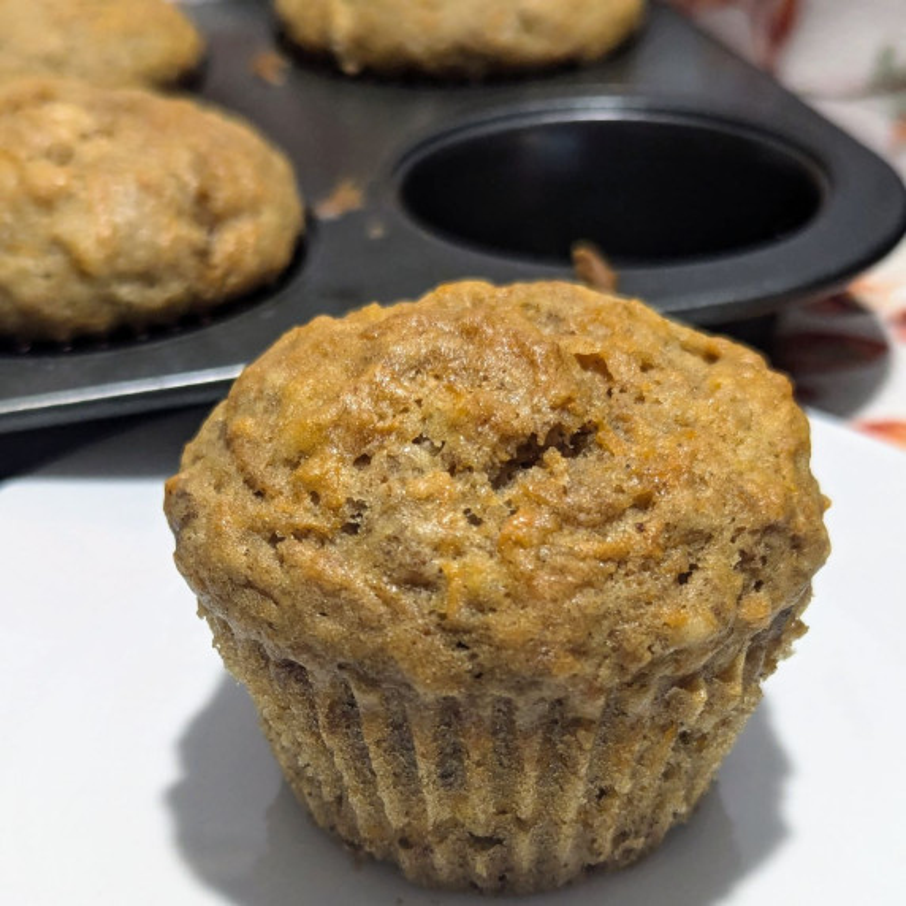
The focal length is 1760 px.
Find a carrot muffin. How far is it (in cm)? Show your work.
Location: (499, 572)
Edge pixels: (195, 591), (827, 548)
Span in pixels = √((827 - 195)² + (591 - 548)²) = 633 px
Actual span ≈ 7.2 cm
Depth = focal length × actual span / span in pixels = 1760 × 7.2 / 633 = 20.0 cm
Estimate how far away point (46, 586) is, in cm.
25.3
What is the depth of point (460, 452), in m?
0.197
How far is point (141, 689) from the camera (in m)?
0.239
